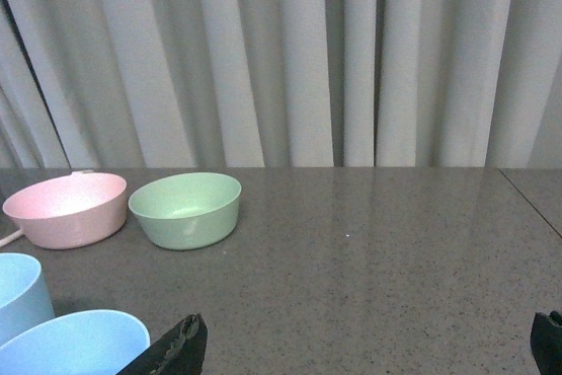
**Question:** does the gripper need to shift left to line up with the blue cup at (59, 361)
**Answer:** Yep

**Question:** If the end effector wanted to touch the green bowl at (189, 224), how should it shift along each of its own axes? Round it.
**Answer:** Left 14 centimetres / down 12 centimetres / forward 27 centimetres

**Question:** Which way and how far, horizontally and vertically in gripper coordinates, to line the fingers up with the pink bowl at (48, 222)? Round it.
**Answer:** Left 28 centimetres / down 12 centimetres

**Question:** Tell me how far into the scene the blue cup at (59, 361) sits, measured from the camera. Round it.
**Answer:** 21 centimetres

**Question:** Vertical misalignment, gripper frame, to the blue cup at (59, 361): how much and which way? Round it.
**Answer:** Down 9 centimetres

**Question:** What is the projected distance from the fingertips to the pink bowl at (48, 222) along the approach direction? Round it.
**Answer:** 27 centimetres

